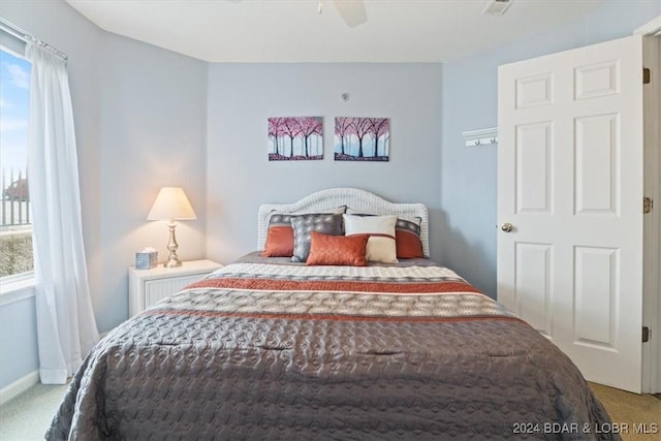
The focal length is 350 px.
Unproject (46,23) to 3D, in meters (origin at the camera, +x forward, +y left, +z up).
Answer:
(2.34, 1.90, 1.32)

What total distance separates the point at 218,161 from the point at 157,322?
2401mm

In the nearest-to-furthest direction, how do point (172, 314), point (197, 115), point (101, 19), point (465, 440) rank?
point (465, 440) → point (172, 314) → point (101, 19) → point (197, 115)

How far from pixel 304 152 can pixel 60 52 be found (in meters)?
1.99

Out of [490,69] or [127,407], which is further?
[490,69]

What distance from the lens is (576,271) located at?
7.67 feet

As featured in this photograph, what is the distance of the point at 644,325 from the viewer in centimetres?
215

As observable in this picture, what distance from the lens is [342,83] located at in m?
3.44

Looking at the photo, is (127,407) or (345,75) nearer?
(127,407)

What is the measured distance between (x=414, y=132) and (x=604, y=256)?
1.87 m

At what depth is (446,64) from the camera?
11.1 ft

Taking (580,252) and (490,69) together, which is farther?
(490,69)

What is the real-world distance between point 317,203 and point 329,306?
191 centimetres

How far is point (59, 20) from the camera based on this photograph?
96.2 inches

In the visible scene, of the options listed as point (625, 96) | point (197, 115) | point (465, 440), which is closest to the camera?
point (465, 440)

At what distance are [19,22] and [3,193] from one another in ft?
3.47

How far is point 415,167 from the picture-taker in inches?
135

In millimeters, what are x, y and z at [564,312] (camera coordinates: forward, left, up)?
(2387, -1604, -630)

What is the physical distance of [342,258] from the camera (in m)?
2.51

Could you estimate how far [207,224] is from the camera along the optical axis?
3.53 m

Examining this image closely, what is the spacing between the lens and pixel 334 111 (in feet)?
11.3

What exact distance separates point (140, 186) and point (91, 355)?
2193 millimetres

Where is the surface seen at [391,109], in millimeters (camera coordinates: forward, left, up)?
(3430, -605, 1089)
